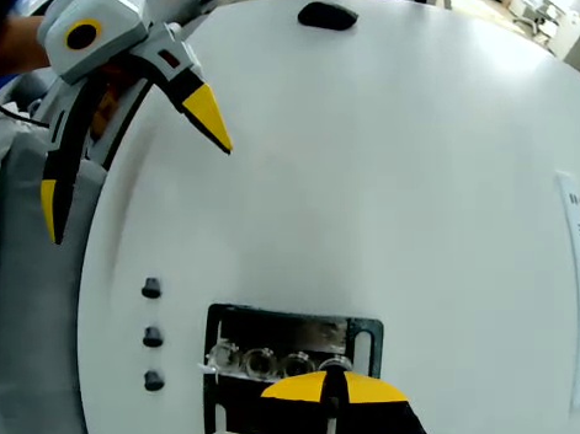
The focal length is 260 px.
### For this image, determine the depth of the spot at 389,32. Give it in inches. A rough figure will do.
12 in.

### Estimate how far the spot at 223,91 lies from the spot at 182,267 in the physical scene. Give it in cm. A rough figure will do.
22 cm.

